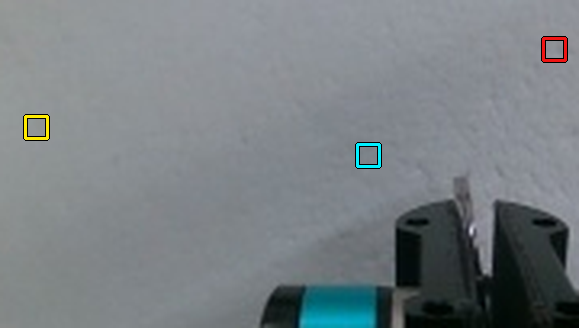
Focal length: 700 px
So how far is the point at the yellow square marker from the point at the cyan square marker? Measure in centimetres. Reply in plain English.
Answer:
Best guess: 6.5 centimetres.
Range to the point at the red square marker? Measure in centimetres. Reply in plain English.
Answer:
13.5 centimetres from the camera.
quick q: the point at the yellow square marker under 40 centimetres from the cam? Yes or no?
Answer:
yes
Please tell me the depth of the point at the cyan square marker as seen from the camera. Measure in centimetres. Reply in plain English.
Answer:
It's 13.5 centimetres away.
